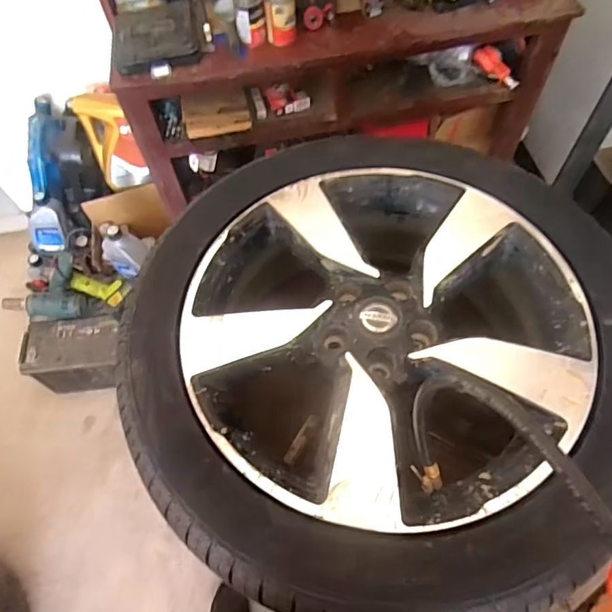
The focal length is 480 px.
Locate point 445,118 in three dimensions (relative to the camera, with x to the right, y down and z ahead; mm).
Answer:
(396, -533, 1405)

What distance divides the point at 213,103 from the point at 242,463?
1002 millimetres

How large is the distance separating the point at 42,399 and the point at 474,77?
1543mm

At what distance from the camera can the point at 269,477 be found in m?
0.50

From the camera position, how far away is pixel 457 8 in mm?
1111

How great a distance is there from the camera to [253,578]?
451 mm

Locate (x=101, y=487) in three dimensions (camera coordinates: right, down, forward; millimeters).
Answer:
(-591, 525, 1333)

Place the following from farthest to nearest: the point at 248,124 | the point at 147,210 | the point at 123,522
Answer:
the point at 147,210 > the point at 123,522 > the point at 248,124

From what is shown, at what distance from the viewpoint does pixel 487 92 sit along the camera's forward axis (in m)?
1.24

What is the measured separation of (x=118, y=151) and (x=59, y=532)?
3.736ft

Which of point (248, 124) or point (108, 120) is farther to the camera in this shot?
point (108, 120)

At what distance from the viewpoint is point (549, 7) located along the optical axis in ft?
3.60

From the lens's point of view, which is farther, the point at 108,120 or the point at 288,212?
the point at 108,120

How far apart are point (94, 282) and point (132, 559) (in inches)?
31.66

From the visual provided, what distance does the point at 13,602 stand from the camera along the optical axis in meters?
1.15

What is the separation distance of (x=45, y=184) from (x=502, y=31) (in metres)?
1.31

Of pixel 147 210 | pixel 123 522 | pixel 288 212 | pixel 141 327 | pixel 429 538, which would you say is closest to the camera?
pixel 429 538

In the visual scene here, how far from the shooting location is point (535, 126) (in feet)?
5.63

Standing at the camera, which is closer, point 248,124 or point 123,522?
point 248,124

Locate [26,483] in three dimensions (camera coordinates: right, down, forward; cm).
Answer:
(-81.2, 51.5, 132.9)

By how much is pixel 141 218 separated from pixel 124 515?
38.52 inches

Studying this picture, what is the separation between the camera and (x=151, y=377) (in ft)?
1.81

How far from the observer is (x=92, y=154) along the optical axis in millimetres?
1482
